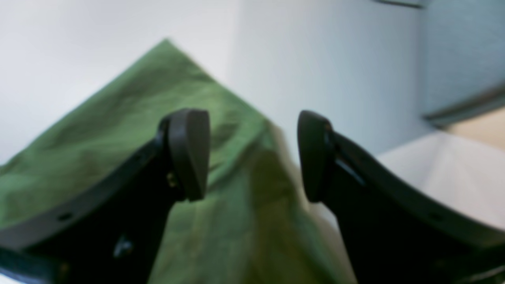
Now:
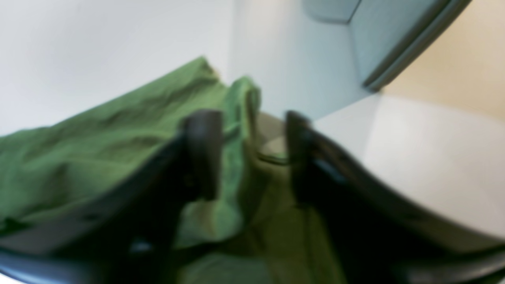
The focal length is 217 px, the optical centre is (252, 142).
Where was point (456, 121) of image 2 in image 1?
out of view
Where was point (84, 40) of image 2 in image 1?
[37, 39]
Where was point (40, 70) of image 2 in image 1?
out of view
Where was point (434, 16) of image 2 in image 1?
out of view
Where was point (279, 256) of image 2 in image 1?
out of view
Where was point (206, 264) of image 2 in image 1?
out of view
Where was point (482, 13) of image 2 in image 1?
out of view
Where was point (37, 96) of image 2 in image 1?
out of view
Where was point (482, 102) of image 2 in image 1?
out of view
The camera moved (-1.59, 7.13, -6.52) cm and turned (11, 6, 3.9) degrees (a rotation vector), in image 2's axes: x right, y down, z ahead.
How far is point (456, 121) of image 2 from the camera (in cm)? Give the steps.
Same point in image 1: out of view, so can't triangulate
Estimated depth: about 24.1 cm
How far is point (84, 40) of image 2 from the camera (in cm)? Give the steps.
Same point in image 1: (37, 39)
Lens distortion: too large to triangulate
Estimated depth: about 22.8 cm
